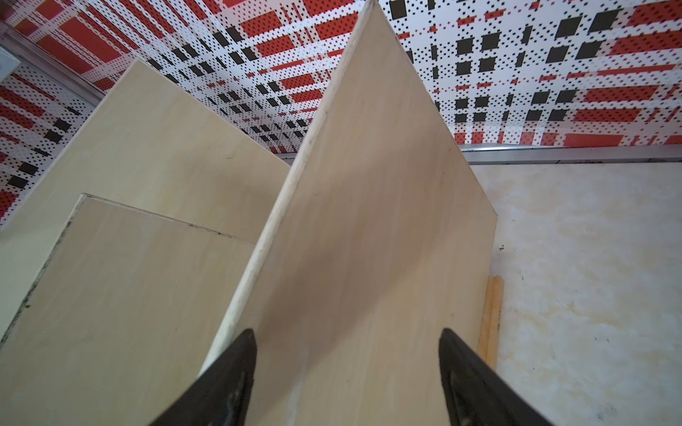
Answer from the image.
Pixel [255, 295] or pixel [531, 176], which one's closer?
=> pixel [255, 295]
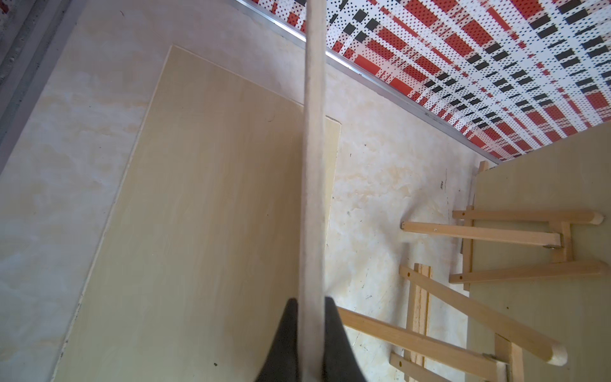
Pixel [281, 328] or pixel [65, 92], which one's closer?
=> pixel [281, 328]
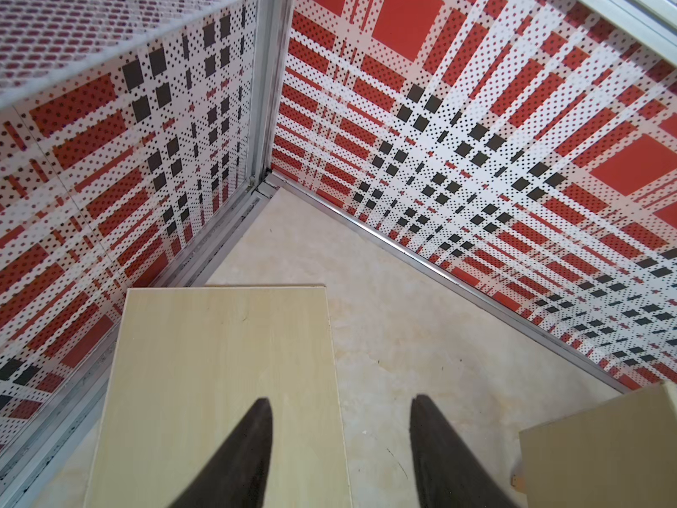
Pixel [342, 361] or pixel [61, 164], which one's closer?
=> pixel [61, 164]
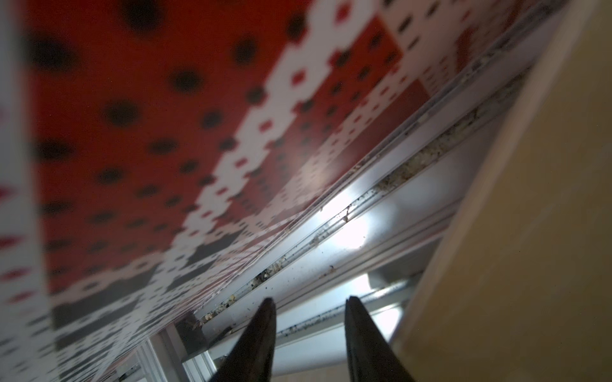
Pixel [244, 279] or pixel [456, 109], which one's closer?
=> pixel [456, 109]
